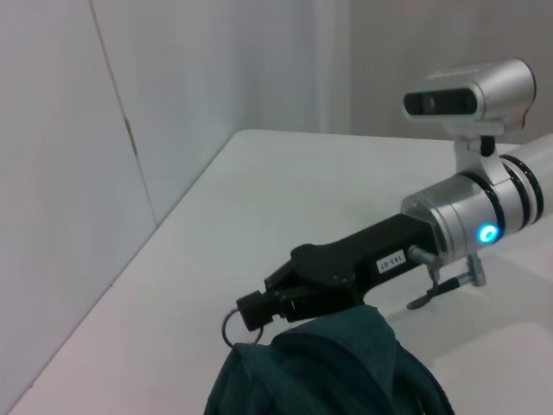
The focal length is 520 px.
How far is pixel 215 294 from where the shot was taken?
53.7 centimetres

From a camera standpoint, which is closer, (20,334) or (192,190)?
(20,334)

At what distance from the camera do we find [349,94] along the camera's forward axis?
1.436m

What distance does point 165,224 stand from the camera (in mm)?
637

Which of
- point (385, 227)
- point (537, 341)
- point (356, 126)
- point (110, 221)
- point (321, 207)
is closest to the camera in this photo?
point (385, 227)

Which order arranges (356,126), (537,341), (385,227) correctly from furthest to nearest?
(356,126) → (537,341) → (385,227)

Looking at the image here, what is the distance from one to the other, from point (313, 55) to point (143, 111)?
0.641m

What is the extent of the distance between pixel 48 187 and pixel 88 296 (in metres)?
0.131

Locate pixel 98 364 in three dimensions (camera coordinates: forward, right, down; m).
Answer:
(0.479, -0.155, 0.139)

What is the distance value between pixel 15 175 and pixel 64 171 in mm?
54

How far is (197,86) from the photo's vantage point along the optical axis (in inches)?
26.27

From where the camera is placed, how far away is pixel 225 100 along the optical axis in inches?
29.67

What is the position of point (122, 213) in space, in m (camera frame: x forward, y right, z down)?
(0.556, -0.157, 0.004)

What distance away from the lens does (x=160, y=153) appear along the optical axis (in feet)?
1.999

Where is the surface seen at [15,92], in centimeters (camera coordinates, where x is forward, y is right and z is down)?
(39.8, -19.1, -8.8)

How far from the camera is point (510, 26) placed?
119.5cm

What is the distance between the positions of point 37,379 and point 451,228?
373mm

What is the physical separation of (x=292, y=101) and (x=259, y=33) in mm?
226

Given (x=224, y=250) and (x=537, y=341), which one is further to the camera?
(x=224, y=250)

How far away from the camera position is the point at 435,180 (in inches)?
26.31

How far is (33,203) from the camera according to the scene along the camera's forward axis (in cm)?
43.3

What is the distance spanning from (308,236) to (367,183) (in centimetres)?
13.0
